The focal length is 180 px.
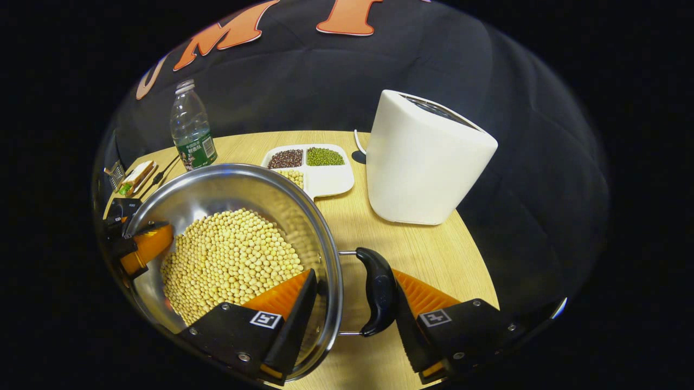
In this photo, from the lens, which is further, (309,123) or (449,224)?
(309,123)

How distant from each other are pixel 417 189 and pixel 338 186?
4.89 inches

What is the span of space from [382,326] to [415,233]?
0.561 feet

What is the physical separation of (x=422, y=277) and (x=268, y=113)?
61.0cm

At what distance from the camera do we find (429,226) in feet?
0.815

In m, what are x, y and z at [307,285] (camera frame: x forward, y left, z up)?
(0.110, 0.025, -0.057)

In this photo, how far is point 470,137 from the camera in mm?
136

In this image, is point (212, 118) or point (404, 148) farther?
point (212, 118)

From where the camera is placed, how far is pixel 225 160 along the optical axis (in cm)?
32.4

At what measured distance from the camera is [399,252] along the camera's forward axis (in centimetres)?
21.3

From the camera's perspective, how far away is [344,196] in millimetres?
275

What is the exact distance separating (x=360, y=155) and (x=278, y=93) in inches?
13.84

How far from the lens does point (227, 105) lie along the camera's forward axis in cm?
38.2

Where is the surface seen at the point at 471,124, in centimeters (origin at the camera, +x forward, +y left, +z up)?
(17.0, -17.4, 13.5)

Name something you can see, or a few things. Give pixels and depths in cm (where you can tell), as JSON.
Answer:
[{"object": "divided white tray", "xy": [320, 173]}, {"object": "beans", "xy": [230, 260]}, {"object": "pot", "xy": [233, 189]}, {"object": "white appliance", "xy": [425, 157], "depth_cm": 16.8}]

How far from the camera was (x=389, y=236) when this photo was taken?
0.228m

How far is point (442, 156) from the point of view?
16.1cm

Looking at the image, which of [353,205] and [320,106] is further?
[320,106]
